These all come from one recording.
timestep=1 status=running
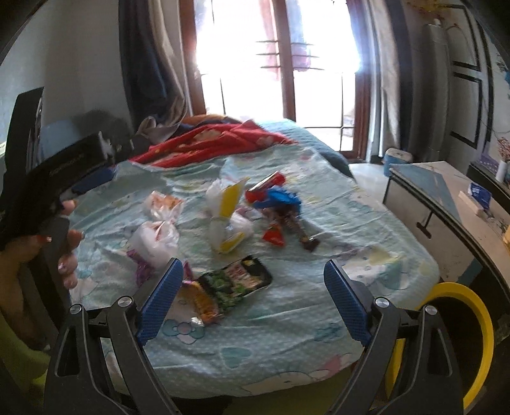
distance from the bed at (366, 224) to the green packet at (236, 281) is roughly 23 centimetres
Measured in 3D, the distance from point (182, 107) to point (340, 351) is 141 centimetres.
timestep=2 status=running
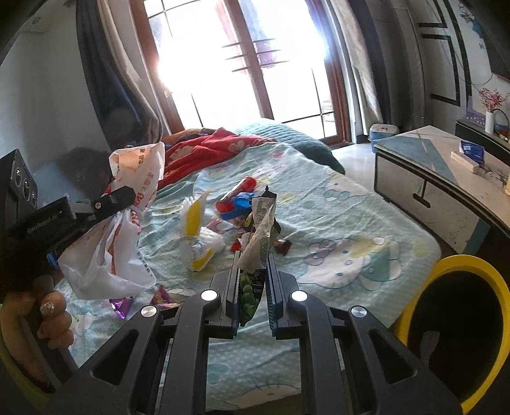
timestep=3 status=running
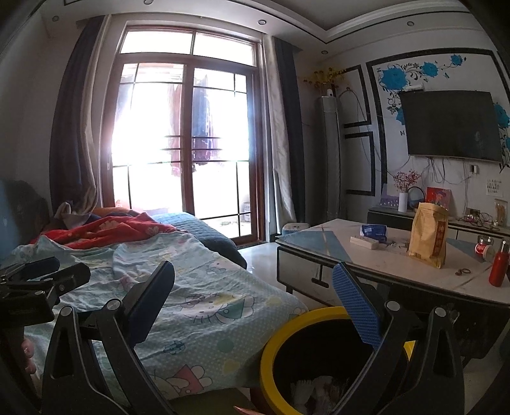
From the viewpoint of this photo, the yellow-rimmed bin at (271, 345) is 26 centimetres away.
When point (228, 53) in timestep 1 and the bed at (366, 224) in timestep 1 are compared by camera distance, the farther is point (228, 53) in timestep 1.
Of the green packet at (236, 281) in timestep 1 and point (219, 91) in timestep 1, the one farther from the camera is point (219, 91) in timestep 1.
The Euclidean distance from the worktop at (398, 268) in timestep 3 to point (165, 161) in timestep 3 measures 195 centimetres.
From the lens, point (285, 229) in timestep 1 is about 29 centimetres away.
